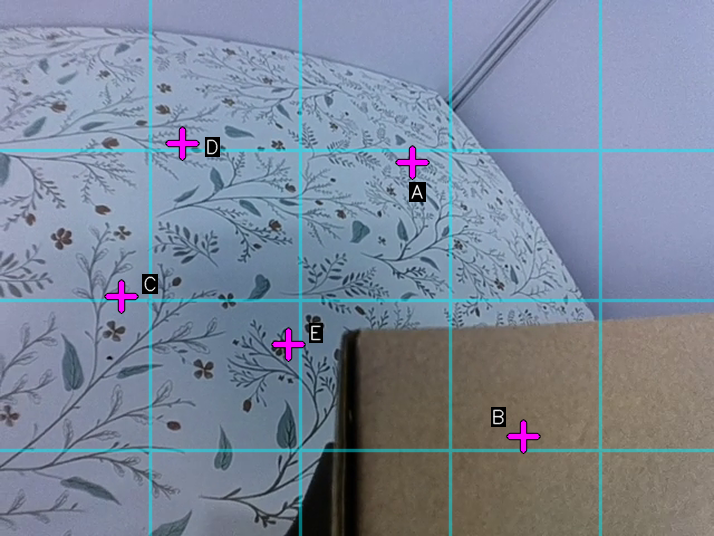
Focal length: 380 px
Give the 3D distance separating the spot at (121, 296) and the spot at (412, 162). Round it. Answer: 41cm
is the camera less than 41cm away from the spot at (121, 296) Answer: yes
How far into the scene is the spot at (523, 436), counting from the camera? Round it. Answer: 5cm
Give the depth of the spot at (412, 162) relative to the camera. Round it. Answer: 51cm
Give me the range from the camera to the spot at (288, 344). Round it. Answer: 27cm
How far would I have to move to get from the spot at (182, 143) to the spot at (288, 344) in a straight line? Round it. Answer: 21cm
